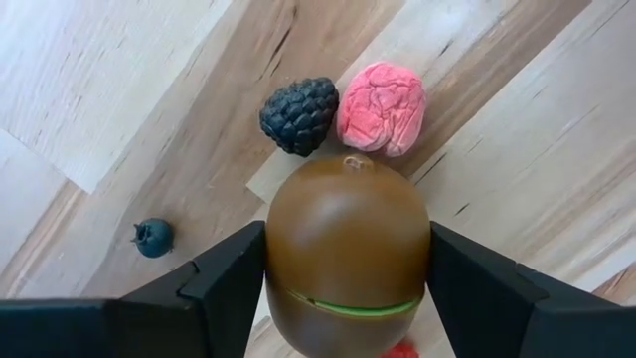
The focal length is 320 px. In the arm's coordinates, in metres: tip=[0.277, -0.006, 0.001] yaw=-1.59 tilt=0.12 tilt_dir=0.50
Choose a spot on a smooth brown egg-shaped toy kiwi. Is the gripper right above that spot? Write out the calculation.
Smooth brown egg-shaped toy kiwi: at (347, 248)
Where the gripper would land: (350, 238)
Error right in the picture: about -0.001 m
Error up in the picture: about 0.006 m (measured parallel to the ground, though from here the point appears below the landing spot)
Picture right, in the arm's axes = (cos(yaw), sin(yaw)) = (cos(-1.59), sin(-1.59)) = (-0.019, -1.000)
Picture up, in the arm's axes = (-sin(yaw), cos(yaw)) = (1.000, -0.019)
Move = error right * picture right + error up * picture up = -0.001 * (-0.019, -1.000) + 0.006 * (1.000, -0.019) = (0.006, 0.001) m
Target = tip + move = (0.277, -0.006) + (0.006, 0.001) = (0.283, -0.005) m
Length of the move = sqrt(0.006^2 + 0.001^2) = 0.006 m
Lined up (within 0.02 m)? 0.006 < 0.02, so yes
